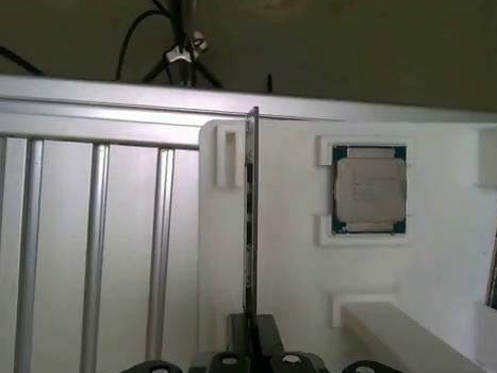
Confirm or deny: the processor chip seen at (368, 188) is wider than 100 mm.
No.
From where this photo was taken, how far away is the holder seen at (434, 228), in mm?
257 mm.
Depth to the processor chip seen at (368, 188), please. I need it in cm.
24.2 cm.
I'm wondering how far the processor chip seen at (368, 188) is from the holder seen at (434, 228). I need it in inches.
2.2 in.
